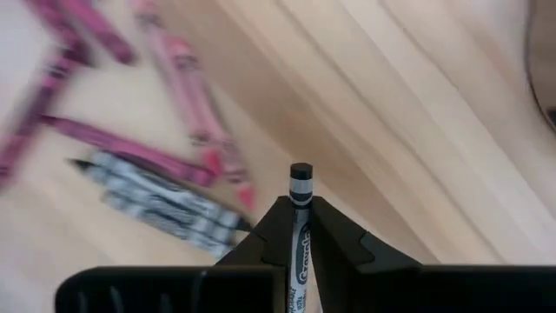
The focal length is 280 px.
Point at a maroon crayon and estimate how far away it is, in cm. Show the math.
Pixel: (165, 163)
Endpoints: (43, 118), (212, 182)
Size in the image = √((212 - 43)² + (182 - 118)²) = 181 px
Actual size ≈ 9.3 cm
Distance from the camera = focal length × actual size / size in the image = 280 × 9.3 / 181 = 14.4 cm
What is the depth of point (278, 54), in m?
0.14
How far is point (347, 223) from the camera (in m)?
0.08
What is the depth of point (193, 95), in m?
0.14
